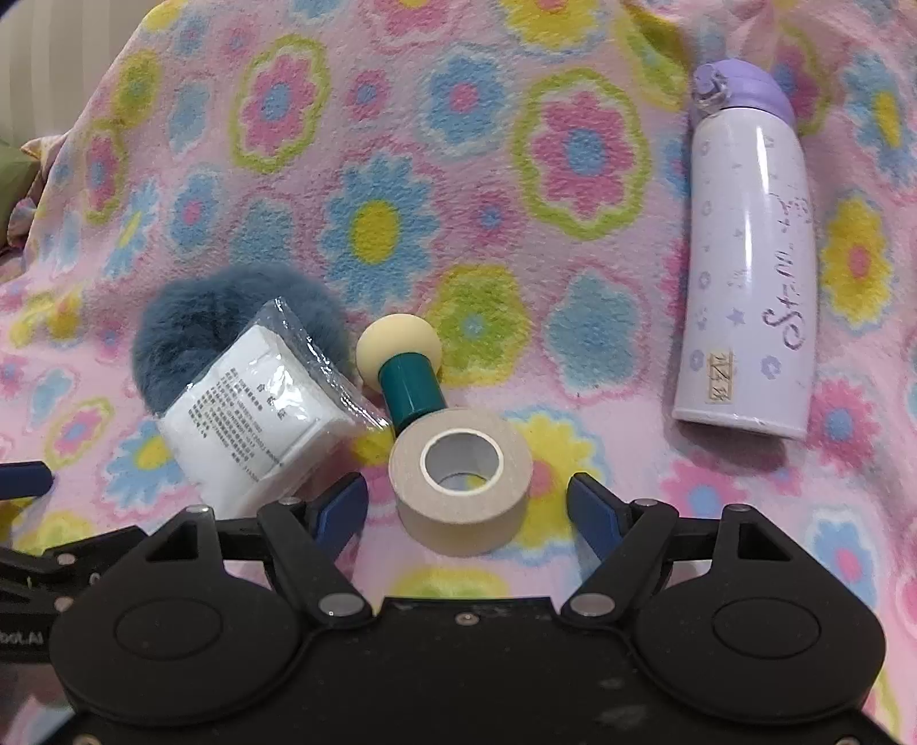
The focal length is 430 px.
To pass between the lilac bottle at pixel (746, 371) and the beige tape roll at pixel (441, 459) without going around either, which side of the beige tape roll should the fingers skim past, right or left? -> right
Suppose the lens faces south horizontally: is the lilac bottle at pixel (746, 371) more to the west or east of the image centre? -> west
